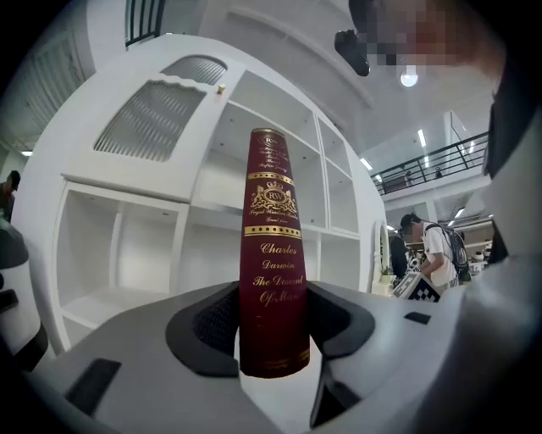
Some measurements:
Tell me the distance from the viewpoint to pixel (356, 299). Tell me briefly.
Estimated at 6.1 cm.
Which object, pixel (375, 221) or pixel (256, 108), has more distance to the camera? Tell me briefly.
My answer is pixel (375, 221).
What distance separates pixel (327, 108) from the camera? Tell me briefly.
Estimated at 317.9 cm.
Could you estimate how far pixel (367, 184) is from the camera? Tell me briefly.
Roughly 157.1 cm.
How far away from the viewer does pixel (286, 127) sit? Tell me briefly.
Looks like 66.3 cm.
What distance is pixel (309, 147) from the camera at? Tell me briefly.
Around 44.6 cm.
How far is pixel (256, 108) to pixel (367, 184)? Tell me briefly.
Estimated: 179.7 cm.
